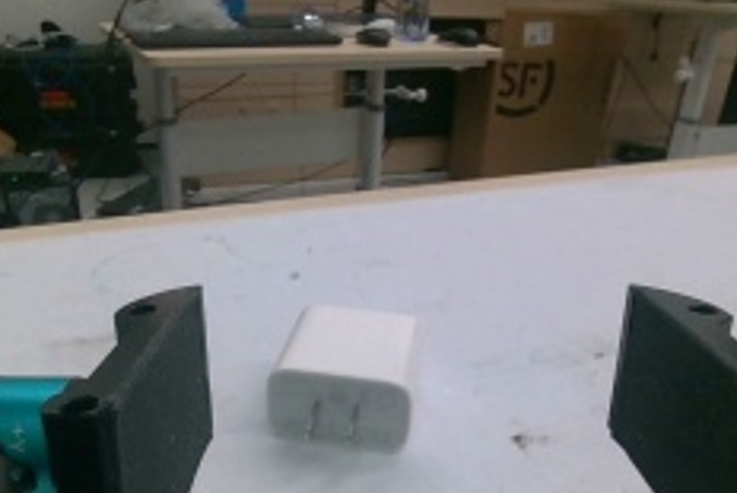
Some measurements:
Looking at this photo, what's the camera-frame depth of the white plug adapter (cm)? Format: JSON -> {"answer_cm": 22.0}
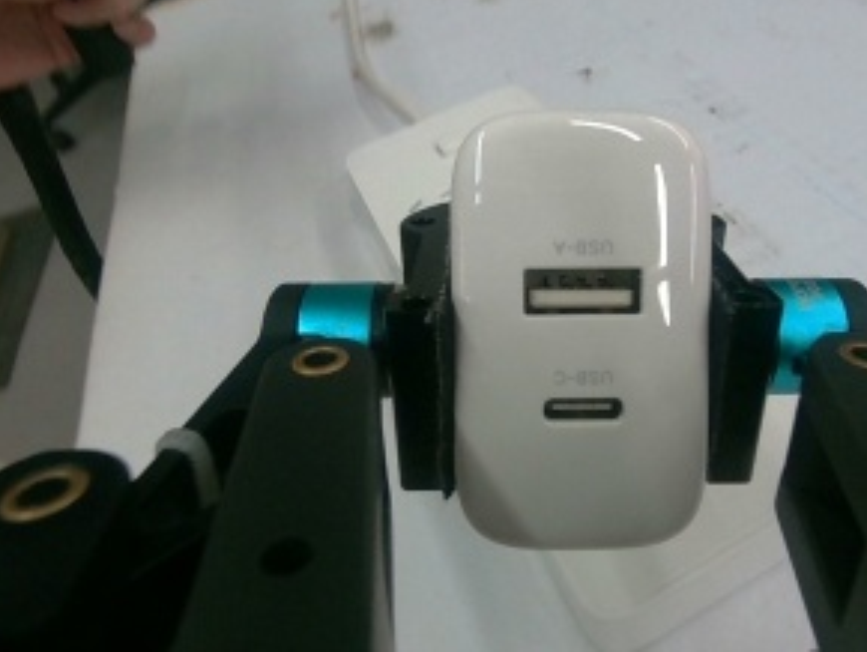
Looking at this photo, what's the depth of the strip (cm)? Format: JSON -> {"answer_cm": 26.8}
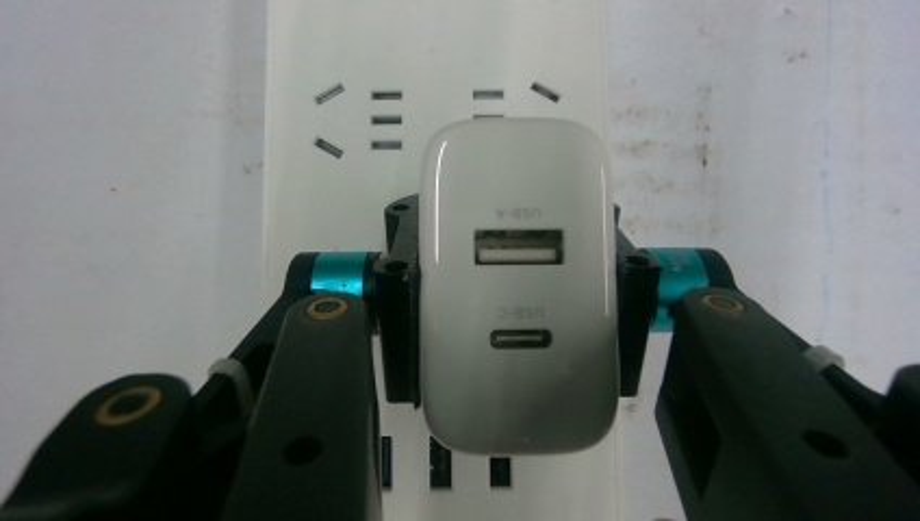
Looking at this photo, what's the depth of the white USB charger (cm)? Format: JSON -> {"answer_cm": 7.9}
